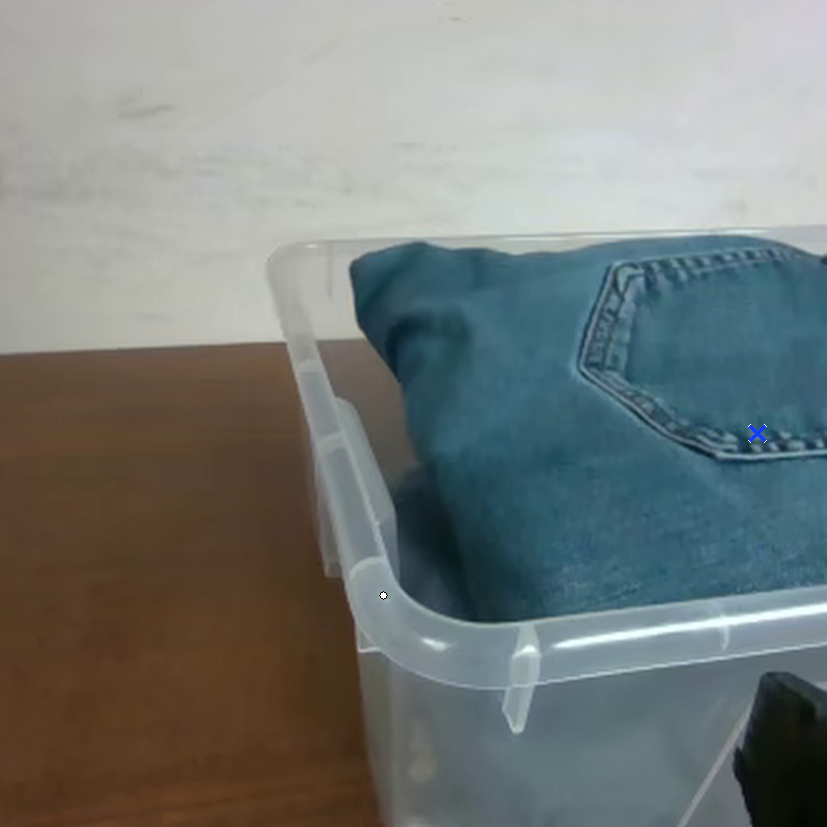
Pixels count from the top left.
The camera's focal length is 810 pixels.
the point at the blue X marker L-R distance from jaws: 14 cm to the right.
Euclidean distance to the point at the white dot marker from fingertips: 8 cm.
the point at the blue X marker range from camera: 28 cm.
